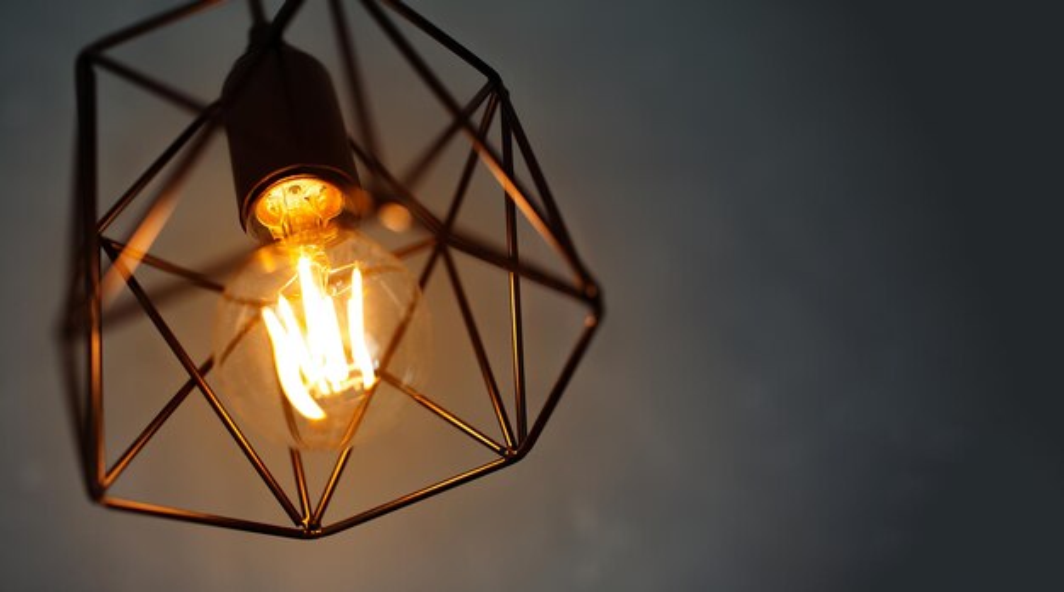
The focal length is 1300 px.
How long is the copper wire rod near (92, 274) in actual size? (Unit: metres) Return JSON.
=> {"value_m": 0.144}
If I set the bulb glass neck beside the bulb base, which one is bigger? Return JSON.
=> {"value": "bulb base"}
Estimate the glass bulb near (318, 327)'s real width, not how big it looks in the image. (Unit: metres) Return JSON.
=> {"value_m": 0.080}
